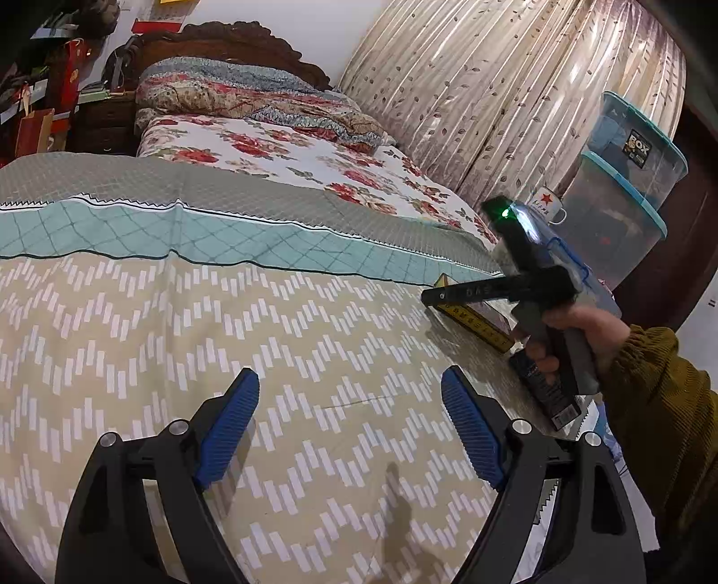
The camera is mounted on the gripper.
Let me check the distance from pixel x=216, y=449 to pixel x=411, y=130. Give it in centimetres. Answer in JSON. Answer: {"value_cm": 190.9}
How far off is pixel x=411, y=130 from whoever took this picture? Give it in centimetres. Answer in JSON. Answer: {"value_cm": 152.0}
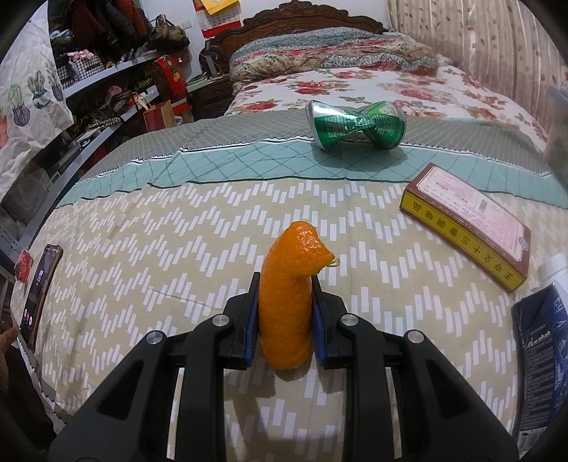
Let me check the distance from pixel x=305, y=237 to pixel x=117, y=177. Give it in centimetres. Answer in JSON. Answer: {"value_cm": 36.4}
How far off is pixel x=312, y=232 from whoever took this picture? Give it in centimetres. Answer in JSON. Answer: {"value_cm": 8.7}
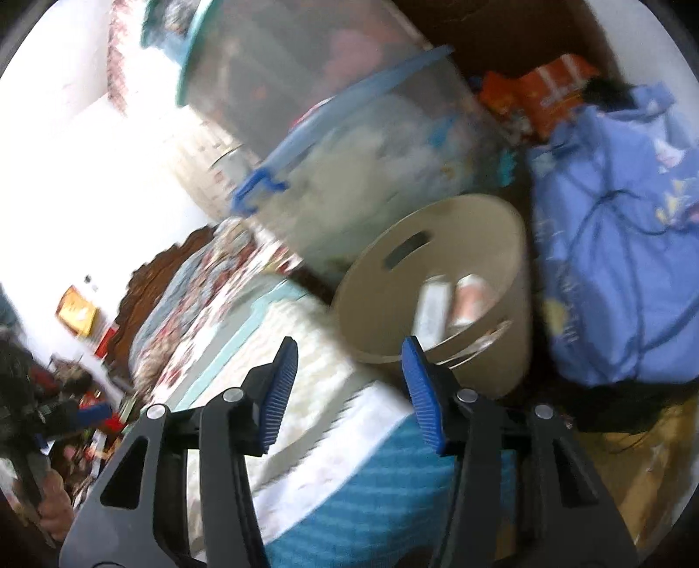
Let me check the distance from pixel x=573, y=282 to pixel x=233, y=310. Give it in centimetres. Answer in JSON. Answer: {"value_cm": 66.6}
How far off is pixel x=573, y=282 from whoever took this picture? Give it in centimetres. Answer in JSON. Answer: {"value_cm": 26.9}
